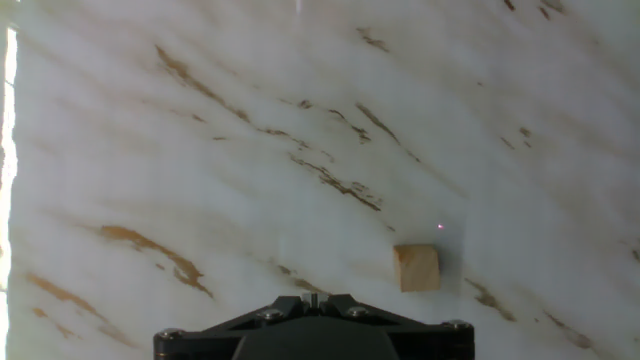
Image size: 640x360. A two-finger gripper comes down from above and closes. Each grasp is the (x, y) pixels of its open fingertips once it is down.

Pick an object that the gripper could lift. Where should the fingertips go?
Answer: [[381, 267], [446, 262]]

